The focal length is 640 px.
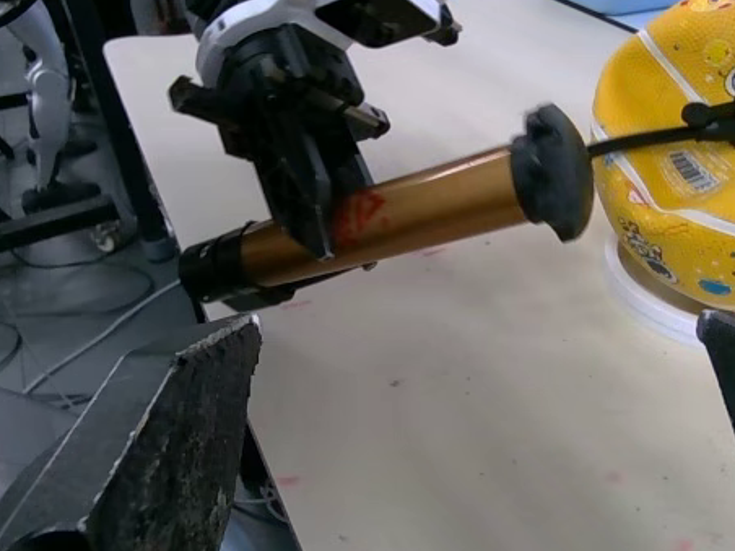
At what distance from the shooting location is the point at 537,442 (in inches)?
10.14

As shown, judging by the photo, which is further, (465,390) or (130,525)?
(465,390)

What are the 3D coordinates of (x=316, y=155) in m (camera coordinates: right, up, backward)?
(-0.020, 0.047, -0.254)

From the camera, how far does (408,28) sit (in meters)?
0.27

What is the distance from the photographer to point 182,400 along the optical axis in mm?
76

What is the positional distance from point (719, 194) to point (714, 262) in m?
0.03

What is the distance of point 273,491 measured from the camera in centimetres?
25.8

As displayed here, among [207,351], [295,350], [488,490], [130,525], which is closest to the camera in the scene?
[130,525]

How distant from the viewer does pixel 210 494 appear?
8.1cm

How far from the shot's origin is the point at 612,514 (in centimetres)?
22.8

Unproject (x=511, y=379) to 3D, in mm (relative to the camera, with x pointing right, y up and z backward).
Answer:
(66, -47, -286)

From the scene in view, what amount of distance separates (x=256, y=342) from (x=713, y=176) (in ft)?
0.82

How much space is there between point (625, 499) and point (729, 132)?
0.542ft

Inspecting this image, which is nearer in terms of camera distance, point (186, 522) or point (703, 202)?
point (186, 522)

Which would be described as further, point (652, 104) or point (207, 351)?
point (652, 104)

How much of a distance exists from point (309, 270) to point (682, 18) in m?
0.21

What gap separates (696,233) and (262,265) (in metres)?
0.18

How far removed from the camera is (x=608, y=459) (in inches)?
9.76

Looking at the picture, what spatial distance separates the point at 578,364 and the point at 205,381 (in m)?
0.24

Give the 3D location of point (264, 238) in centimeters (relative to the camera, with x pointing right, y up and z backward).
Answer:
(-4.2, 1.5, -27.0)

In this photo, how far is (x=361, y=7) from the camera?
254mm

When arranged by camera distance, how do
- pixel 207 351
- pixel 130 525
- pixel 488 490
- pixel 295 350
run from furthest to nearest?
pixel 295 350 > pixel 488 490 > pixel 207 351 > pixel 130 525

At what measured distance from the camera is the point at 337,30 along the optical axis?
0.886ft
